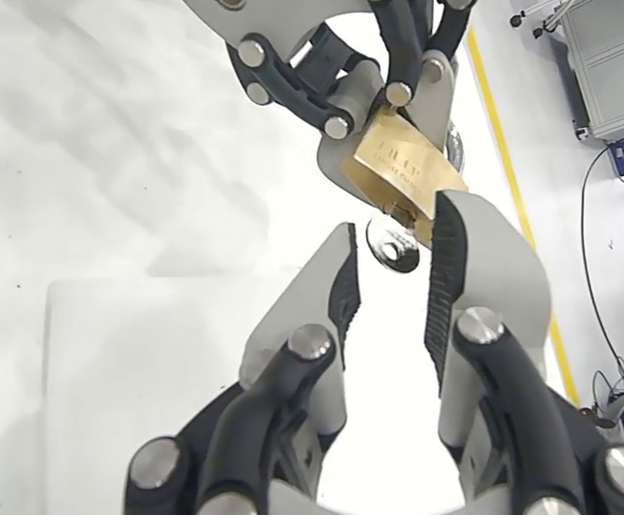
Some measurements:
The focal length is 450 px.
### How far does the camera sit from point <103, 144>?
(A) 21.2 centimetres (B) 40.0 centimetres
A

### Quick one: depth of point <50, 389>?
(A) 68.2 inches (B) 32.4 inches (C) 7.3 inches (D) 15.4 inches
C

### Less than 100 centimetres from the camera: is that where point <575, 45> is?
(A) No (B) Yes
A

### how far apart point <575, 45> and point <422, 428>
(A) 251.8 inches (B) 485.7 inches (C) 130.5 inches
C

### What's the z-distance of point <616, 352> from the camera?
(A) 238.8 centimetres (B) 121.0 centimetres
A

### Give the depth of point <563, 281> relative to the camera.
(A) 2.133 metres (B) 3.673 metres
A

